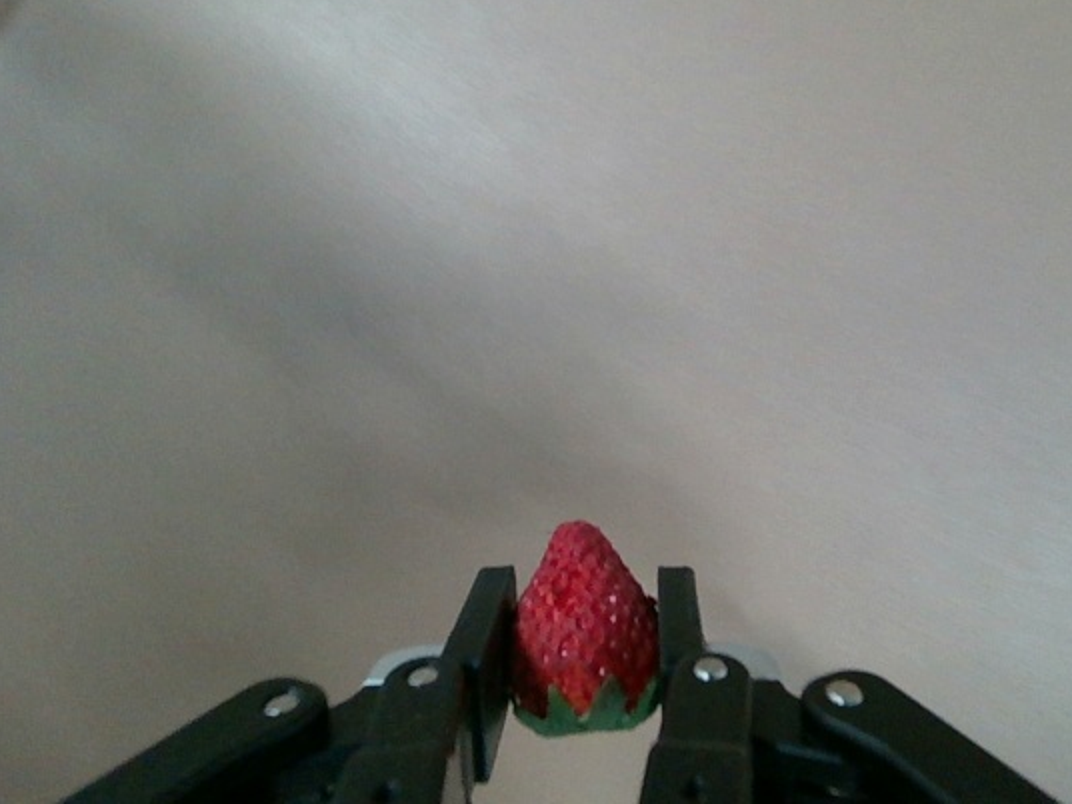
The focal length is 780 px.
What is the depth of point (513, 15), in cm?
25.2
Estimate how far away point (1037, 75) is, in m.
0.227
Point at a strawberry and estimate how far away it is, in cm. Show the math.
Pixel: (585, 639)
Endpoints: (585, 523), (585, 729)
Apparent size = 729 - 523 = 206 px
Real size ≈ 3.7 cm
Distance from the camera = focal length × real size / apparent size = 780 × 3.7 / 206 = 14.0 cm
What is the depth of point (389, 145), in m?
0.253
